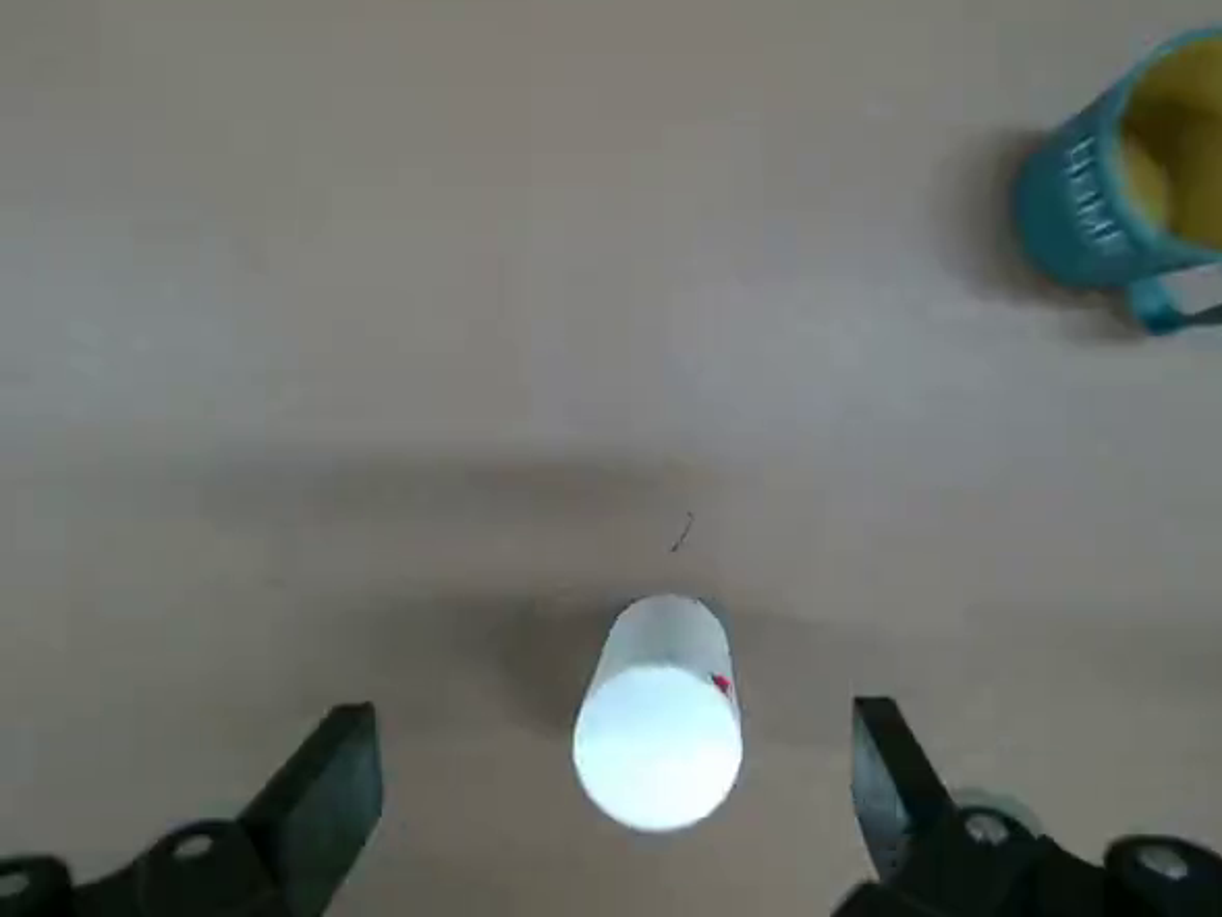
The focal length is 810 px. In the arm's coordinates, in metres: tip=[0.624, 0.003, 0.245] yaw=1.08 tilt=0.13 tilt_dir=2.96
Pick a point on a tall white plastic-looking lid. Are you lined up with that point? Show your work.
Tall white plastic-looking lid: pixel (658, 747)
Going straight down, the gripper lands at: (670, 541)
Error right in the picture ≈ 0.000 m
Error up in the picture ≈ -0.055 m
Picture right, in the arm's axes = (cos(yaw), sin(yaw)) = (cos(1.08), sin(1.08)) = (0.471, 0.882)
Picture up, in the arm's axes = (-sin(yaw), cos(yaw)) = (-0.882, 0.471)
Move = error right · picture right + error up · picture up = 0.000 · (0.471, 0.882) + (-0.055) · (-0.882, 0.471) = (0.049, -0.026) m
Target = tip + move = (0.624, 0.003) + (0.049, -0.026) = (0.673, -0.023) m
Length of the move = √(0.049² + (-0.026)²) = 0.055 m
Lined up (within 0.02 m)? 0.055 ≥ 0.02, so no
